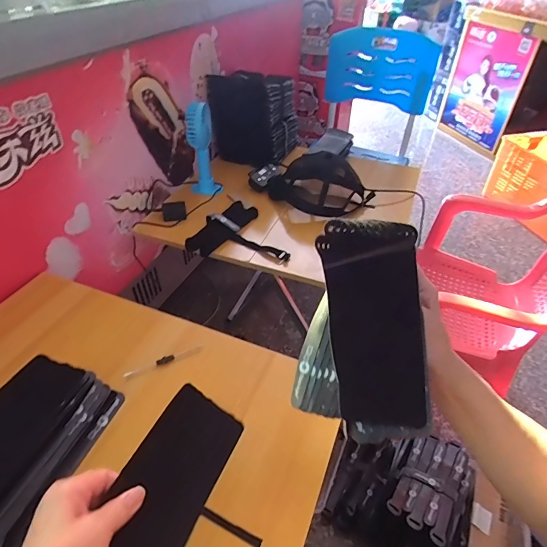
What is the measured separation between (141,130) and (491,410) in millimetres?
846

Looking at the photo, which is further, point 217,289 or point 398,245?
point 217,289

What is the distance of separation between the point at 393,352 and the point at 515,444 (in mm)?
156

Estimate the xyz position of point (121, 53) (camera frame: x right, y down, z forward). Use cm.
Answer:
(-29.8, -43.1, 73.5)

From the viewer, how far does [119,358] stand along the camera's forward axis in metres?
0.566

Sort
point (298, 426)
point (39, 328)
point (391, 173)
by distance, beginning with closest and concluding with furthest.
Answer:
point (298, 426)
point (39, 328)
point (391, 173)

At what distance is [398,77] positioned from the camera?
4.399ft

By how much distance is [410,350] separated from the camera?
382 millimetres

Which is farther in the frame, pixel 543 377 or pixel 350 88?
pixel 350 88

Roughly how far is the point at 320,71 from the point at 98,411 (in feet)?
4.814

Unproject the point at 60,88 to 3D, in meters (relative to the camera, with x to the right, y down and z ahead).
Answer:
(-0.372, -0.324, 0.656)

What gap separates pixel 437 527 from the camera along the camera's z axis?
679 millimetres

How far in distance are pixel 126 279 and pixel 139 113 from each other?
39.7 centimetres

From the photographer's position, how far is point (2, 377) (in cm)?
53.6

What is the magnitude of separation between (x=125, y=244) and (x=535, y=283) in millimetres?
1105

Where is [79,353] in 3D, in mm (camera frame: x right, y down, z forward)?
(-298, 124, 576)

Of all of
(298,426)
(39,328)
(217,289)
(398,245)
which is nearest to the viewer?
(398,245)

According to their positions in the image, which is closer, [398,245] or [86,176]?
[398,245]

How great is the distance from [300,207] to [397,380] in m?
0.630

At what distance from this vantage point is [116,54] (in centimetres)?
72.8

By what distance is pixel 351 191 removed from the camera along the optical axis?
3.326 ft

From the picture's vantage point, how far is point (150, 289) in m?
1.263

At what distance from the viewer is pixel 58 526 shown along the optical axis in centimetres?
27.7
